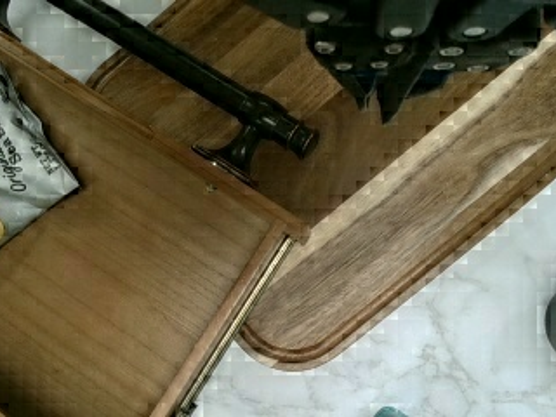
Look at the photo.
Please give distance of the drawer at (115, 287) from the handle at (185, 65). Reply in plain English.
=> They're about 18.3 centimeters apart.
Compute the norm of the vector from the point at (438, 254) to the point at (237, 49). Reply in plain English.
=> Just about 23.8 centimeters.
How far into the scene is the handle at (185, 65), counting from the camera? Reply in plain English.
=> It's 38.4 centimeters away.
If I'm looking through this camera, how far away is the drawer at (115, 287)? Reply in plain English.
=> About 42.8 centimeters from the camera.
Distance of the point at (110, 377) from camera < 30 centimeters?
=> nope
